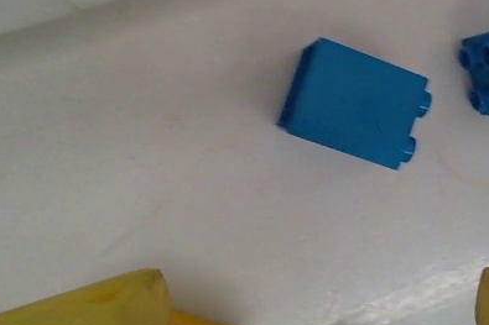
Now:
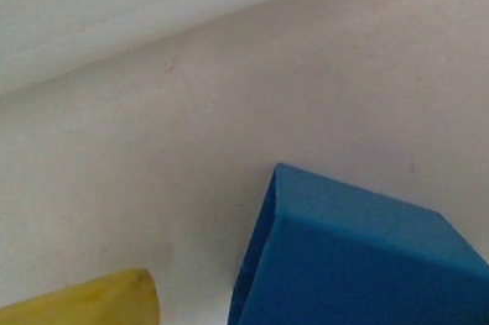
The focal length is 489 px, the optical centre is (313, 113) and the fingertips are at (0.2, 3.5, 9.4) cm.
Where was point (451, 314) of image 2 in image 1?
[399, 104]
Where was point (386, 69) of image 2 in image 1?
out of view
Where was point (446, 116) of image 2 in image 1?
[397, 24]
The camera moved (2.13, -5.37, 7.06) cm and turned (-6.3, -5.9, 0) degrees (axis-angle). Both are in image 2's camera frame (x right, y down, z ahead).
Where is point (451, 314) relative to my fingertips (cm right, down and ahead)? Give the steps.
Same point in image 1: (399, 104)
Lens distortion: small
Without the rotation = (399, 104) rotated by (6.3, 5.9, 0) degrees = (453, 49)
Disparity in y = 49 - 314 = -265 px
Pixels from centre = 49 - 113 = -64 px
Depth = (focal length * move down - pixels from centre * move ahead) / disparity = (489 * (-5.37) - (-64) * 7.06) / (-265) = (-2625.93 - (-451.84)) / (-265) = -2174.09 / (-265) = 8.2 cm
Right of the camera = (x - centre x) * depth / focal length = (451 - 313) * 8.2 / 489 = 2.3 cm
Down from the camera = (y - centre y) * depth / focal length = (314 - 113) * 8.2 / 489 = 3.4 cm
From the fingertips = (right, down, depth) - fingertips = (2.3, 3.4, 8.2) - (0.2, 3.5, 9.4) = (2.1, -0.1, -1.2) cm
Between the fingers? maybe
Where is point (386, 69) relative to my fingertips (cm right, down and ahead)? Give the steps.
Same point in image 1: out of view, so can't triangulate
Estimated depth ≈ 10.2 cm
Right of the camera = (x - centre x) * depth / focal length = (386 - 313) * 10.2 / 489 = 1.5 cm
Down from the camera = (y - centre y) * depth / focal length = (69 - 113) * 10.2 / 489 = -0.9 cm
From the fingertips = (right, down, depth) - fingertips = (1.5, -0.9, 10.2) - (0.2, 3.5, 9.4) = (1.3, -4.4, 0.8) cm
Between the fingers? no
